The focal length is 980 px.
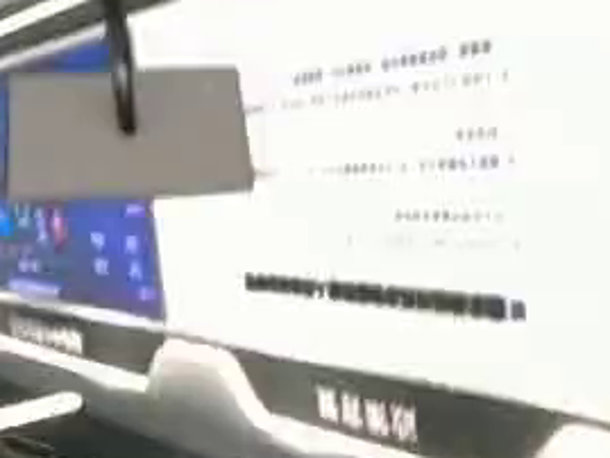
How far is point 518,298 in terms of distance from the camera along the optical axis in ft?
10.377

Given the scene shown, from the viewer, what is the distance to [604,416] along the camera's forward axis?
2935mm

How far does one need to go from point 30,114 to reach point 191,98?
0.204 metres

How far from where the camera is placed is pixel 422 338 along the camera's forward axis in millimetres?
3518

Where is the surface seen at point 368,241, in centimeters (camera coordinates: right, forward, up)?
(25.0, 369.7, -5.0)

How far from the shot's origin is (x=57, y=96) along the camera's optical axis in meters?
1.346

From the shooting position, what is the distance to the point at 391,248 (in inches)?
142.16

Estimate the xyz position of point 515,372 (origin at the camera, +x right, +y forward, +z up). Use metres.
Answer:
(0.708, 3.194, -0.481)

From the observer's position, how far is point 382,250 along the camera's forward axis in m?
3.655

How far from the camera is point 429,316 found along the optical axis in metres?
3.484

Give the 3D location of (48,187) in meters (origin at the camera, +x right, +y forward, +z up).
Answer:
(-0.313, 1.284, 0.050)

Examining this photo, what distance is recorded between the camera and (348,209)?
12.390 feet

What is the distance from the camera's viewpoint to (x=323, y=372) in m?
3.975
